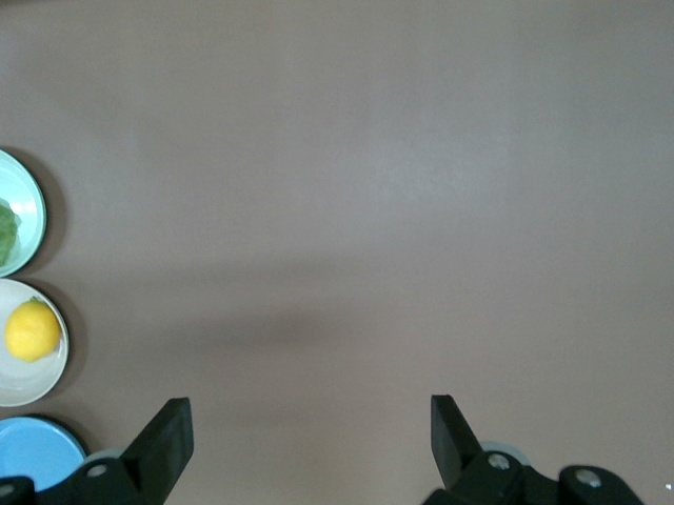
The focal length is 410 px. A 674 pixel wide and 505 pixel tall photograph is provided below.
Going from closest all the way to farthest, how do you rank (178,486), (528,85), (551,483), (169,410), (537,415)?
(551,483)
(169,410)
(528,85)
(537,415)
(178,486)

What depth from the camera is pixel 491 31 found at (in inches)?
21.72

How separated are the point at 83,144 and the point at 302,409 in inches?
20.26

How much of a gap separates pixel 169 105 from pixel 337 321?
1.306 feet

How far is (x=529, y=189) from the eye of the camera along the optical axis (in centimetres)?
57.1

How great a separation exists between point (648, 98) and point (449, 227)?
1.045ft

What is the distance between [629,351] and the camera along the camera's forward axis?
0.587 m

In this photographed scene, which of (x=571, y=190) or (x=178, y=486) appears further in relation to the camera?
(x=178, y=486)

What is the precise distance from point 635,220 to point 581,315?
0.152m

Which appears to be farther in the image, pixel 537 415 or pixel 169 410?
pixel 537 415

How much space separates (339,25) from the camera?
0.561 meters

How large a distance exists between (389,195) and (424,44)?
0.694 ft

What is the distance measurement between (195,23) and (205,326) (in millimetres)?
439

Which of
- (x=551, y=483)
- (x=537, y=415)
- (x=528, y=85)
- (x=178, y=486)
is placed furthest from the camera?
(x=178, y=486)

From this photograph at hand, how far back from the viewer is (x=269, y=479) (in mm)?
636

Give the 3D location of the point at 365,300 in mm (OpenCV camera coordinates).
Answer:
(39, 68, 599)

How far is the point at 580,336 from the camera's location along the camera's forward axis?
58.8cm

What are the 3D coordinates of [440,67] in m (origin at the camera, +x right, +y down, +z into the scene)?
(0.140, -0.258, 0.560)

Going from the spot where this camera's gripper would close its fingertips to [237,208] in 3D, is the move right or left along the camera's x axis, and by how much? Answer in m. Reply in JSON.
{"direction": "left", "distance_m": 0.138}

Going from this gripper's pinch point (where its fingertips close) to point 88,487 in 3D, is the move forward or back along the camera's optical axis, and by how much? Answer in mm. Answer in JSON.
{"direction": "back", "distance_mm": 68}

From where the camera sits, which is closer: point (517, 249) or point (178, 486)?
point (517, 249)

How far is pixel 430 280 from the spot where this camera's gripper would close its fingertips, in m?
0.451

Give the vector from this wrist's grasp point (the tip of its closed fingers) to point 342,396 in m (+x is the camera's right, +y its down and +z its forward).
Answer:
(0.016, 0.155, 0.452)

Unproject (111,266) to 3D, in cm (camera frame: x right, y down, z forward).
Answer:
(-34.7, 1.9, 61.4)

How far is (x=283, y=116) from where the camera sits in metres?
0.578

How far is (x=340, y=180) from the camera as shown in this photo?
583mm

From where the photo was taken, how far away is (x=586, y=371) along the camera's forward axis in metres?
0.593
